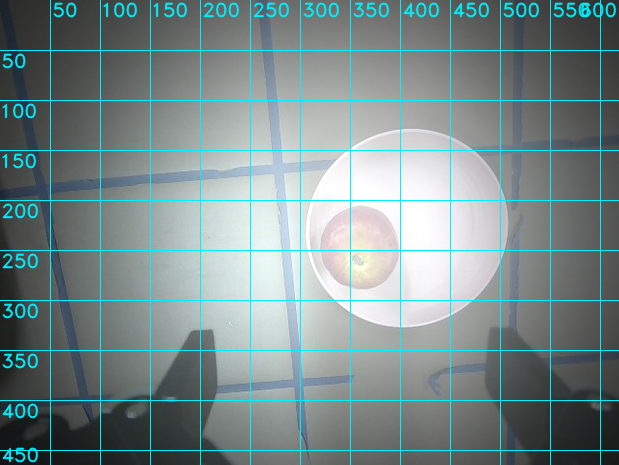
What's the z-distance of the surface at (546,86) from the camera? 43.9 cm.
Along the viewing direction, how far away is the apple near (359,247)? The depth is 39.4 cm.
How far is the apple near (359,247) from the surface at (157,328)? It comes to 24.6 cm.
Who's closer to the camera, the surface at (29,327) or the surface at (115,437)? Closer: the surface at (115,437)
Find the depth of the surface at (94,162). Approximately 44.7 cm.
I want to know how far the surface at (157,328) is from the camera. 48.6 cm, roughly.
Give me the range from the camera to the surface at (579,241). I'd say 47.4 cm.
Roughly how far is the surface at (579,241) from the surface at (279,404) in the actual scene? 36.9 cm or so.
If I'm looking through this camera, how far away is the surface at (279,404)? Close to 50.9 cm.
